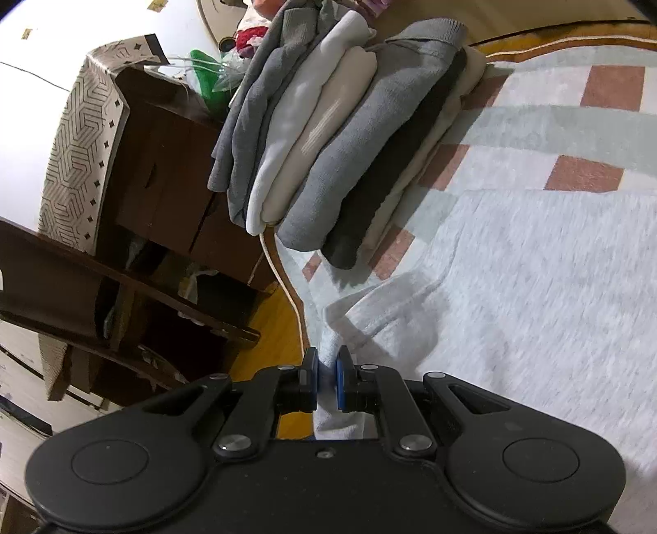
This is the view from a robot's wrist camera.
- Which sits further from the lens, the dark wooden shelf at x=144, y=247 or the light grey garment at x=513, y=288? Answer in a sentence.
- Given the light grey garment at x=513, y=288 and the dark wooden shelf at x=144, y=247, the farther one from the lens is the dark wooden shelf.
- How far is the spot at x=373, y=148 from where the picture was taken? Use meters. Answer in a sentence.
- The camera is separated from the spot at x=373, y=148 by 0.325 m.
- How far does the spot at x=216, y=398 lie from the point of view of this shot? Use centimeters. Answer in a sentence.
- The depth of the spot at x=216, y=398 is 7.4 cm.
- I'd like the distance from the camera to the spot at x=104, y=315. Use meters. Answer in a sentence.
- The distance between the lens and the spot at x=104, y=315 is 0.748 m.
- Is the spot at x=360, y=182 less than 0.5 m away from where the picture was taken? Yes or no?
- Yes
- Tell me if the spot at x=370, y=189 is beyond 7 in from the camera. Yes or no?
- Yes
